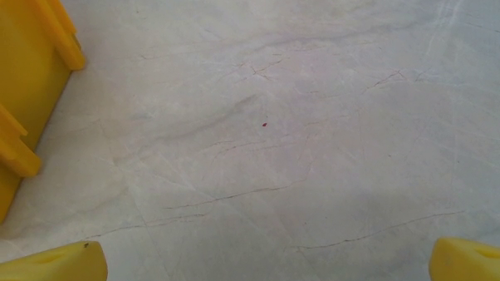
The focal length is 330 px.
left or right from the jaws to the orange-yellow bin at (39,47): left
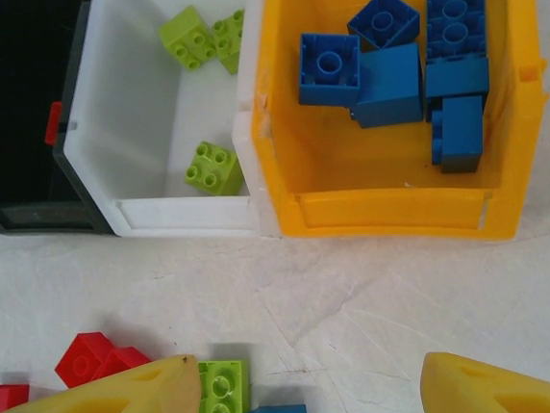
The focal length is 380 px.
left or right from the jaws to the orange-yellow bin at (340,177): right
